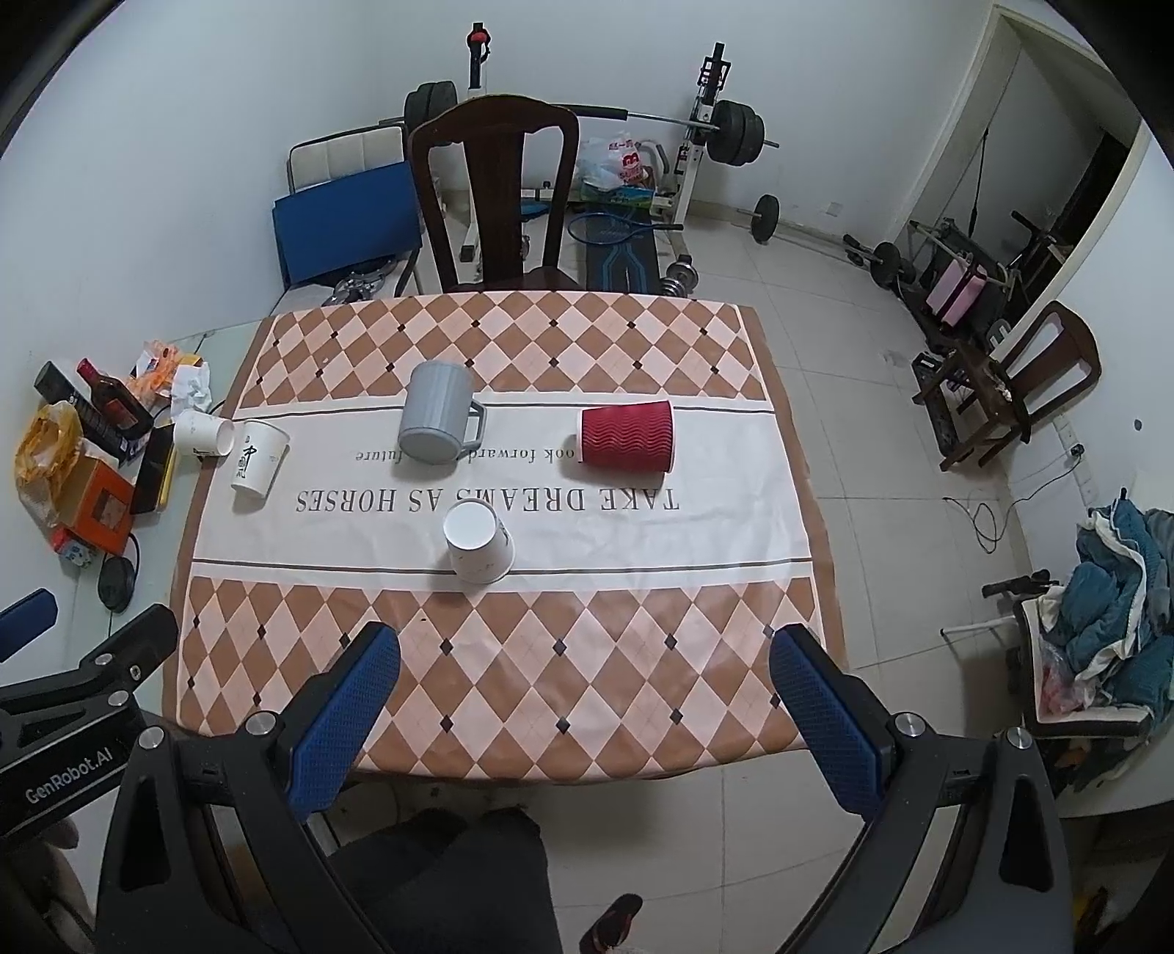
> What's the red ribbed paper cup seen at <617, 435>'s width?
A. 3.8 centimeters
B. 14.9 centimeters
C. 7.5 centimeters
C
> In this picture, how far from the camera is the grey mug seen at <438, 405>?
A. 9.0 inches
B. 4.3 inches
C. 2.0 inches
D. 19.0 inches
D
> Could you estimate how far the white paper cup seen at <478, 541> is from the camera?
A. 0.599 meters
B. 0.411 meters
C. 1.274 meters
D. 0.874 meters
B
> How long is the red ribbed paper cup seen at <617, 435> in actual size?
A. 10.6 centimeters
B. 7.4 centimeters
A
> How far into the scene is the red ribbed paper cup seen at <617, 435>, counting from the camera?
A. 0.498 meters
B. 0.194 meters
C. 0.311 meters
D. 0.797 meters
A
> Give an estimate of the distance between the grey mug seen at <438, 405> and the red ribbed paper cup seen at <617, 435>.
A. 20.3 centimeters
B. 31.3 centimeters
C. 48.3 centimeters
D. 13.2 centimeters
A
